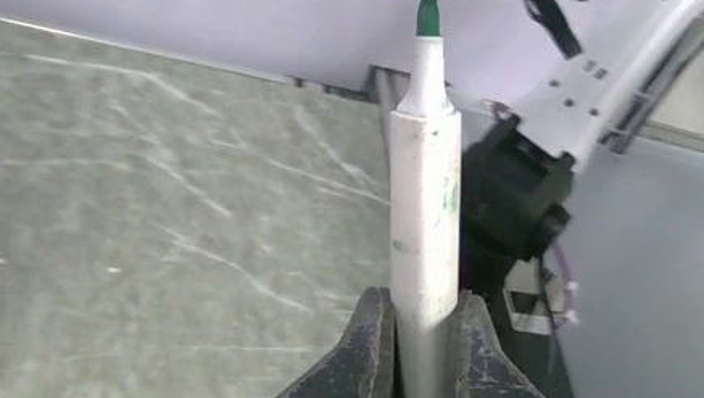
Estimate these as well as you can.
please estimate depth for the spot at pixel (443, 300) Answer: 120mm
What is the distance between the camera and the spot at pixel (579, 352)? Answer: 548mm
What's the depth of the spot at pixel (192, 153) in this frame? Answer: 594mm
Can you tell how far the spot at pixel (219, 192) is from the camera? Answer: 573mm
Nearer to camera: the spot at pixel (638, 66), or the spot at pixel (110, 134)? Answer: The spot at pixel (638, 66)
Estimate the distance between the camera and the spot at pixel (313, 34). Answer: 736mm
